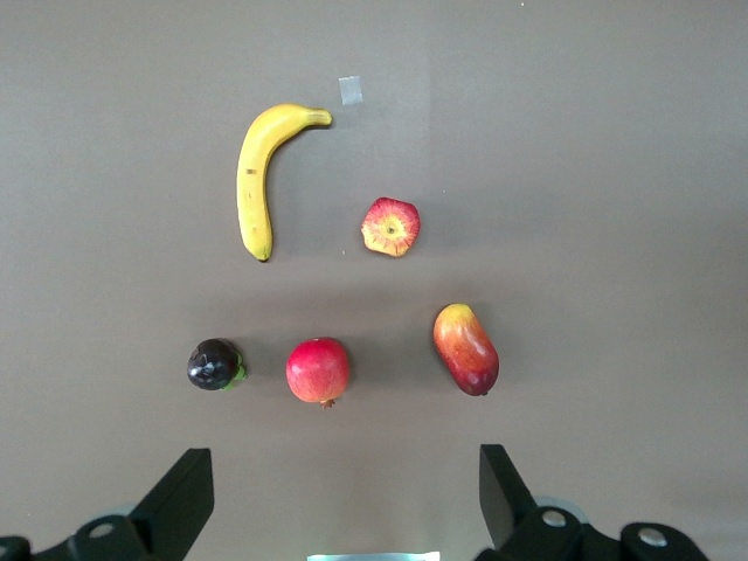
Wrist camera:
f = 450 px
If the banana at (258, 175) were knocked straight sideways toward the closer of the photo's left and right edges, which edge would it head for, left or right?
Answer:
left
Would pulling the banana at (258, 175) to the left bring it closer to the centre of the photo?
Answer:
no
